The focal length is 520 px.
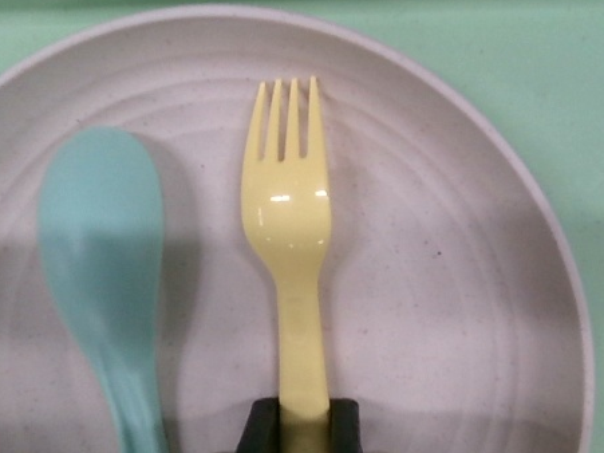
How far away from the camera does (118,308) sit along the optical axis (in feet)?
0.501

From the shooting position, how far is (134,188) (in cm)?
15.2

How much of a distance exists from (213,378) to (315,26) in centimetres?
10.7

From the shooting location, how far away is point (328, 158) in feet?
0.517

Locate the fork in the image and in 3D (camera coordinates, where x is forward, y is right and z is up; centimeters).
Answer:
(289, 253), at (15.0, -0.3, -0.8)

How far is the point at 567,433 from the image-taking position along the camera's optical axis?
0.142 m

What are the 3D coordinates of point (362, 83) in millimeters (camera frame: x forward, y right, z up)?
(150, 18, 41)

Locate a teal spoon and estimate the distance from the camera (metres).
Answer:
[110,266], 0.151 metres

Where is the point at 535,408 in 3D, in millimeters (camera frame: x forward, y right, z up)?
(148, 70, -54)

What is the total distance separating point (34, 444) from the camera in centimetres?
16.4

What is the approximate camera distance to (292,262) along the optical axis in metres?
0.151

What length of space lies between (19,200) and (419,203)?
11.9 cm

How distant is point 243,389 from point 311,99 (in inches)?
3.53

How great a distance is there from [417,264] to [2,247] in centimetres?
12.5

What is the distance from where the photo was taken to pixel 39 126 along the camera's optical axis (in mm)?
154

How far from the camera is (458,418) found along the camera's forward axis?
155 millimetres
